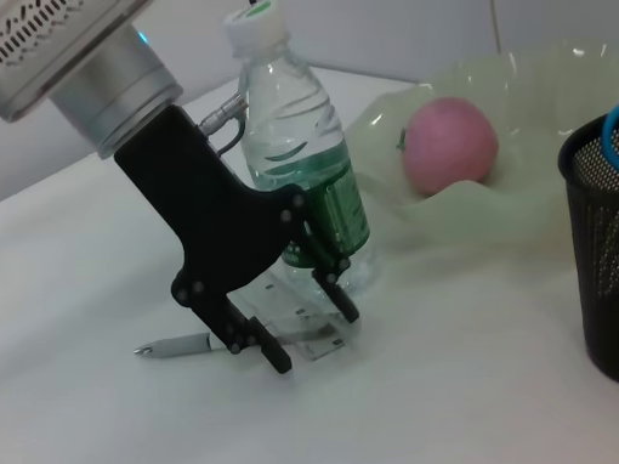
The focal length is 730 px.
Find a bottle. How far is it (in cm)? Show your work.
Position in the image: (294, 145)
Edges: (249, 167), (343, 137)
Size in pixels = sqrt((343 - 249)^2 + (167 - 137)^2) = 99 px
True size: about 5.7 cm
Distance from the camera = focal length * true size / size in pixels = 730 * 5.7 / 99 = 42.0 cm
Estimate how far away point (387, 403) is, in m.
0.382
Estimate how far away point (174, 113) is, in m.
0.336
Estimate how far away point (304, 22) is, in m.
0.845
